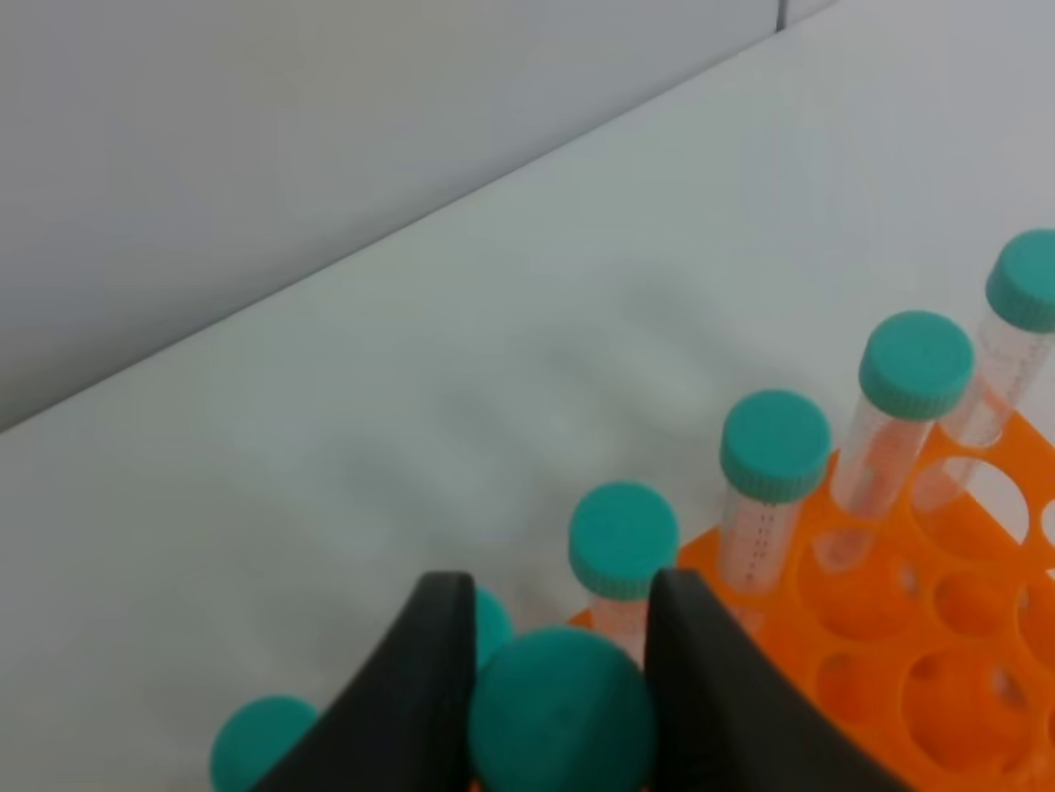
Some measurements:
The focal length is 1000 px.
If you stretched a string from the teal screw cap near <775, 452> straight to the test tube near <917, 363>, how long would it be, in centimeters? No need to be exact. Leave out the unit.
3
How wide does the hand have to open to take the teal screw cap near <775, 452>, in centimeters? No need to be exact. Leave out the unit.
2
Checking: how far is the test tube near <917, 363> from my camera right now, in centimeters? No need to be exact. Leave out the unit.
20
